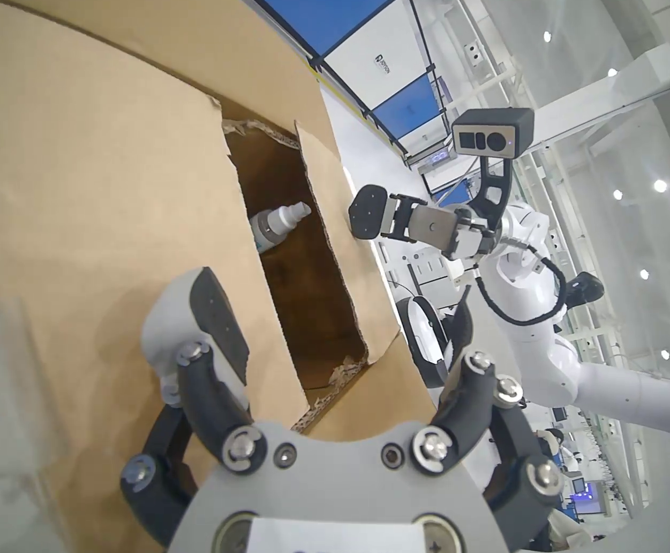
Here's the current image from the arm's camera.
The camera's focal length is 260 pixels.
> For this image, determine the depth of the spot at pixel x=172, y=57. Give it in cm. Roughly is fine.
I'd say 15 cm.
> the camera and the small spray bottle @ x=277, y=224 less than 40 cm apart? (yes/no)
yes
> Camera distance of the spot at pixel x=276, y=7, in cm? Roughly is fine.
The spot at pixel x=276, y=7 sits about 193 cm away.
